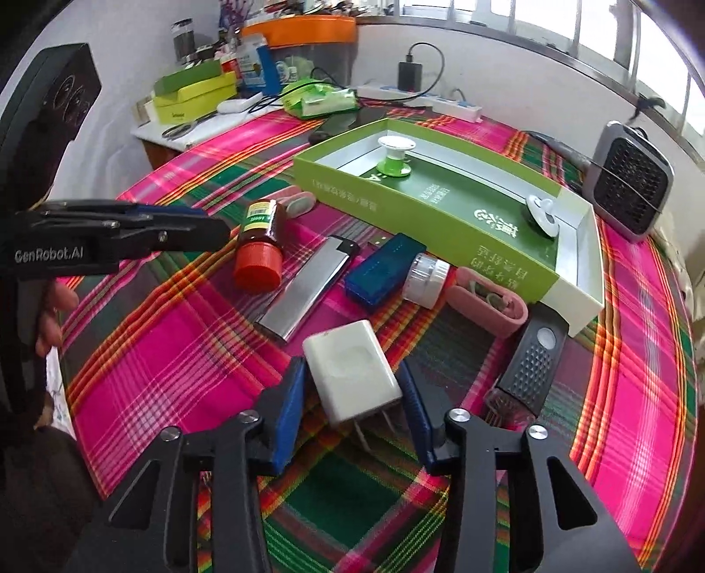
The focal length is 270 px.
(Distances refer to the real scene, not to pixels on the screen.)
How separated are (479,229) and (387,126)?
20.2 cm

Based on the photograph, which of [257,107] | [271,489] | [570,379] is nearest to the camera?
[271,489]

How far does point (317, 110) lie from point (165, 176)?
0.24 m

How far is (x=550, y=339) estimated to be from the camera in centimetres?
11.0

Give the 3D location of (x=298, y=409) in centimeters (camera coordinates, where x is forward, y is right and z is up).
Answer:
(9.4, -2.0, -4.3)

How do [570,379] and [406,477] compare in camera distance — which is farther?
[570,379]

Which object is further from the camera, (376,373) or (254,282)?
(254,282)

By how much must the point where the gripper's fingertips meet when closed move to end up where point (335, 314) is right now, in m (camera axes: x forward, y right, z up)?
(0.018, -0.009, 0.027)

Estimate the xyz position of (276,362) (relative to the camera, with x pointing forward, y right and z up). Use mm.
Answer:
(129, -37, -33)

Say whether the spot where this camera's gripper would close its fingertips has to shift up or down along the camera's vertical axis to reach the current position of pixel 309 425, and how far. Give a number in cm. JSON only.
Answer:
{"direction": "down", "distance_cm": 2.1}

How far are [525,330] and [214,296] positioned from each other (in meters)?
0.18

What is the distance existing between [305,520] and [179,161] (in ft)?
1.40

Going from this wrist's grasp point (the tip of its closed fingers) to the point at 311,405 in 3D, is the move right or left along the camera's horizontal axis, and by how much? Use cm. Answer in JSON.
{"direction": "left", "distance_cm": 1.9}

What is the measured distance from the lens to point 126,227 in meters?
0.08

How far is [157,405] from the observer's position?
0.11m

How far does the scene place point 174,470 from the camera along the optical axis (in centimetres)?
4.9

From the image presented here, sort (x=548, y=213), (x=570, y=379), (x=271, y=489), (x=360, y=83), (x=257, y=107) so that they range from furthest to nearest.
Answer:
(x=360, y=83) → (x=257, y=107) → (x=548, y=213) → (x=570, y=379) → (x=271, y=489)

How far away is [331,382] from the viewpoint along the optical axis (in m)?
0.10

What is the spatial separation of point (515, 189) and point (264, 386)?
0.892 ft

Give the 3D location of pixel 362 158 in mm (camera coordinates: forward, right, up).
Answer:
(255, 12, 142)

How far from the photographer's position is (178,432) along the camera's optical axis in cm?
6.3

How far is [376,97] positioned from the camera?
44.2cm

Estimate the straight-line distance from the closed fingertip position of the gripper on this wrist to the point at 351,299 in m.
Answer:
0.04

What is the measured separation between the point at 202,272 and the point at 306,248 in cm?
7.4

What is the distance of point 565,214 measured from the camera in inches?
7.71

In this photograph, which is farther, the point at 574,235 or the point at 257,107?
the point at 257,107

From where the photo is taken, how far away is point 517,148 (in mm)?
327
